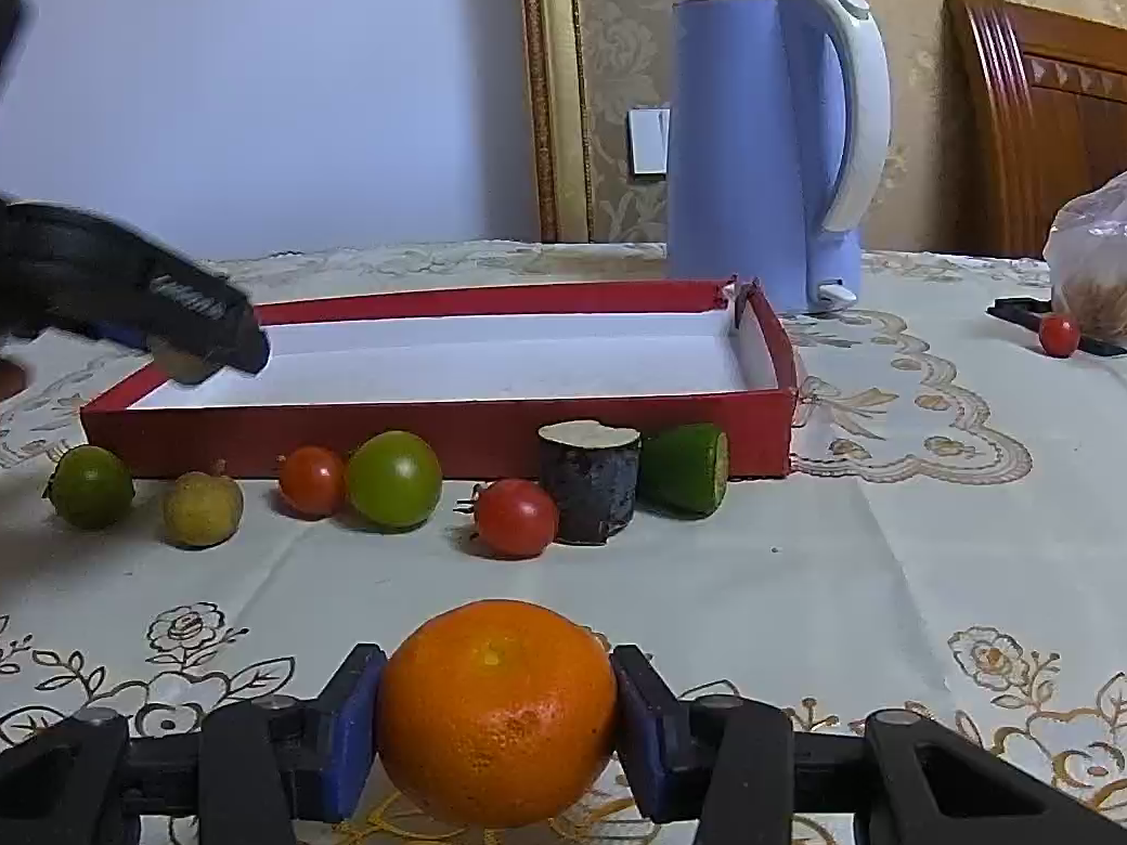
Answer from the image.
- If the blue kettle at 778,131 were picked up and set down at the green fruit at 393,473, which way would it have moved across the image: left or right?
- Left
- quick one: does the blue kettle at 778,131 move right or left to get to the orange at 495,698?
- Left
- Is the blue kettle at 778,131 a place that the green fruit at 393,473 reaches by moving closer to the camera or farther from the camera?
- Farther
- Can you confirm whether the green fruit at 393,473 is wider than 0.073 metres?
- No
- would the blue kettle at 778,131 travel farther from the camera or closer to it on its way to the orange at 495,698?
- Closer
- Ignoring left and right, is the blue kettle at 778,131 up or down from the green fruit at 393,473 in the picture?
- Up
